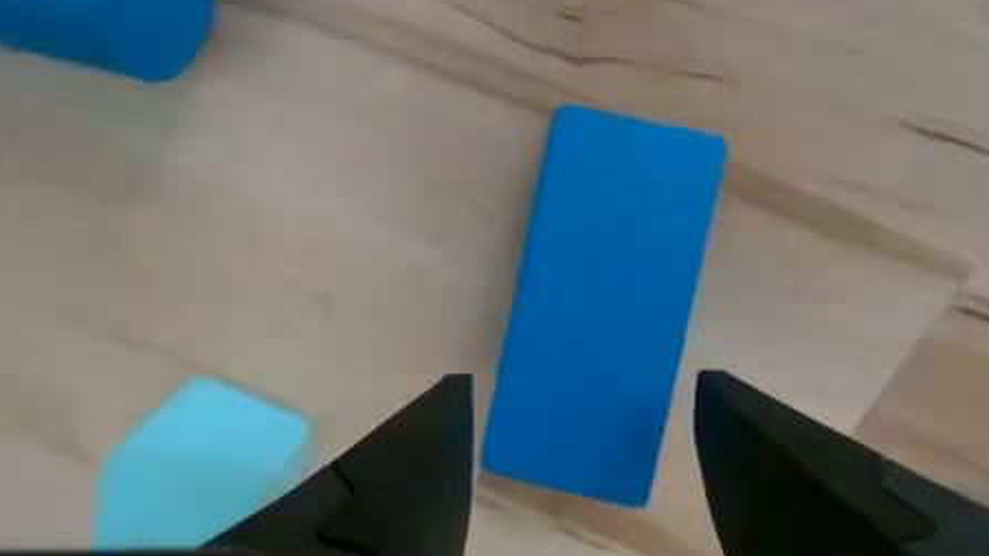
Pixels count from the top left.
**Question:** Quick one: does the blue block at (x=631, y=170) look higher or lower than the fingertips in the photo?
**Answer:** higher

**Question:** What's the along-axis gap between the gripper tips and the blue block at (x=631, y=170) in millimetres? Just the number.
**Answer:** 20

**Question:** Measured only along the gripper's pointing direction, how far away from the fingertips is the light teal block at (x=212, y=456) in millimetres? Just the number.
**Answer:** 29

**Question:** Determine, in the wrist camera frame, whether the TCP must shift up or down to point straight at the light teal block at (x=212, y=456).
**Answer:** down

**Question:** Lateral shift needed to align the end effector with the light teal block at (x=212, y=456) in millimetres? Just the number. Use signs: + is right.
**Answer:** -76

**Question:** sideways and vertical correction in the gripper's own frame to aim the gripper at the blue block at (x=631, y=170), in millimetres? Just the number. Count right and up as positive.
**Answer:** [6, 31]

